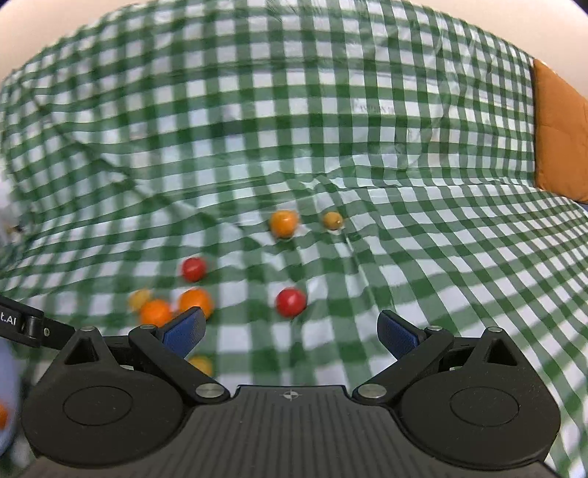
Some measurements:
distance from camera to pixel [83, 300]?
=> Approx. 27.9 cm
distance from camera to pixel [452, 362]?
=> Approx. 7.6 cm
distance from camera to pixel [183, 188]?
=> Approx. 44.8 cm
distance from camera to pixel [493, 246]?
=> Approx. 36.7 cm
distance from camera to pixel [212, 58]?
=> Approx. 39.6 cm
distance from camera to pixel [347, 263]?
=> Approx. 33.5 cm
